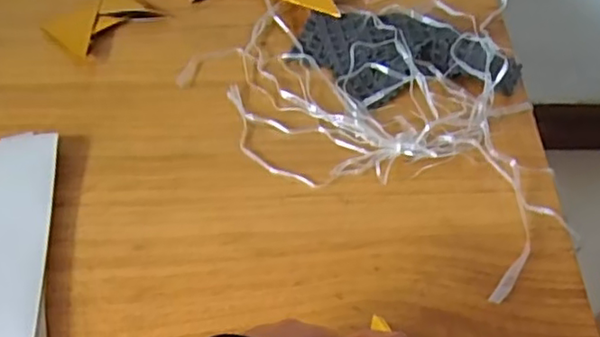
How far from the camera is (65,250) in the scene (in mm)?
492

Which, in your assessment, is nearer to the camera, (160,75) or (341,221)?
(341,221)

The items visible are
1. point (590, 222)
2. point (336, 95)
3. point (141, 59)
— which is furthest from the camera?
point (590, 222)

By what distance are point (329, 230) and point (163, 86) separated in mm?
220

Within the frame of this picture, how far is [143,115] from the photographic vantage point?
57.8cm

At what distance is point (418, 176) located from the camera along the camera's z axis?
518 mm

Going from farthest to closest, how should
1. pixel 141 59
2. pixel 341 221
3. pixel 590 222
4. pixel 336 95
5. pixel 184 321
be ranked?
1. pixel 590 222
2. pixel 141 59
3. pixel 336 95
4. pixel 341 221
5. pixel 184 321

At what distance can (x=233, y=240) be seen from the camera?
49.7 cm

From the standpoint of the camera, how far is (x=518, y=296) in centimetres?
44.6

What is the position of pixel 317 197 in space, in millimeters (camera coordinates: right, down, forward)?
(15, 24, 514)

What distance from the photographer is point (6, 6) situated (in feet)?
2.244

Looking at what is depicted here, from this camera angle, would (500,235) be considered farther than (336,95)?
No

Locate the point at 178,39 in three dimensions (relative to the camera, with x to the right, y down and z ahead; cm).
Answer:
(-11.8, -12.7, 64.4)

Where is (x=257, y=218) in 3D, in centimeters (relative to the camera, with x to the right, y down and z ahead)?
(-3.3, 4.1, 50.8)

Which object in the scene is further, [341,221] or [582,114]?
[582,114]

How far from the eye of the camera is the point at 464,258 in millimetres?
471

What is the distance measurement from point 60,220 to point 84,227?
0.78 inches

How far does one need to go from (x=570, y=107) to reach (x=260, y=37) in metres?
0.673

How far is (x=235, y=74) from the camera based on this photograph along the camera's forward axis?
601 millimetres

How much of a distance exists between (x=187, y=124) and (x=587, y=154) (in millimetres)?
822

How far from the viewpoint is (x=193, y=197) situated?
1.725 ft

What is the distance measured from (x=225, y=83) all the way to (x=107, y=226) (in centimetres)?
17.1

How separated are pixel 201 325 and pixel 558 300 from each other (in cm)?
26.4
